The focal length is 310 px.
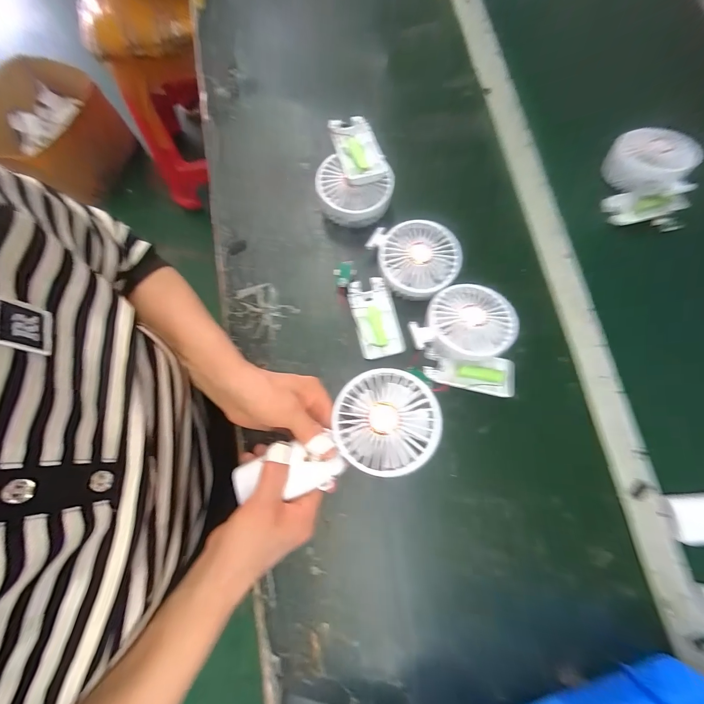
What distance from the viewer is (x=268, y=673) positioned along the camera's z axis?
299mm

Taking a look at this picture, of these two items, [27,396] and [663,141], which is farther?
[663,141]

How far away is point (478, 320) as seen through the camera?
12.82 inches

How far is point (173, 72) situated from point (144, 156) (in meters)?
0.536

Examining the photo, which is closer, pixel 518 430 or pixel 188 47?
pixel 518 430

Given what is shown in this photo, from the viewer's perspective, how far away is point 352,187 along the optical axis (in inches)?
14.37

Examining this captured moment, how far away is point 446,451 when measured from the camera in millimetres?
343

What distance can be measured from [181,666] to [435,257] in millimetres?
399

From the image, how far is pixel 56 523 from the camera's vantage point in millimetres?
170

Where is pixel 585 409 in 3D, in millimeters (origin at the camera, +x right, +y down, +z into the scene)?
(266, 66, 359)

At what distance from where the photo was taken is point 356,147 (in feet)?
1.180

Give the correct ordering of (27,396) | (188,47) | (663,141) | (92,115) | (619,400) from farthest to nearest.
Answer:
(92,115)
(188,47)
(663,141)
(619,400)
(27,396)

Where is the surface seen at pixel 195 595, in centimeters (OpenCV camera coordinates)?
(-11.2, 17.3, 22.4)

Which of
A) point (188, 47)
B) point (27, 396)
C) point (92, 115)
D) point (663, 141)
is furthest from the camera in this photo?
point (92, 115)

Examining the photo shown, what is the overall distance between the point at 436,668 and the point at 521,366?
314 millimetres

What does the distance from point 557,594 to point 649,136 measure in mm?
559

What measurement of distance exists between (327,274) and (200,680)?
1303 millimetres

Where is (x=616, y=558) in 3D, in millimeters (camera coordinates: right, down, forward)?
(274, 214, 326)

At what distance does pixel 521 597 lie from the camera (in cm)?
31.5

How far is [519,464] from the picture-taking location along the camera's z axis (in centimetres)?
34.1

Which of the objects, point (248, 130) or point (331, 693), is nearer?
point (331, 693)

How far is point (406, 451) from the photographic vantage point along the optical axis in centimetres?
24.5

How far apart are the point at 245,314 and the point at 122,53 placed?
0.914 m
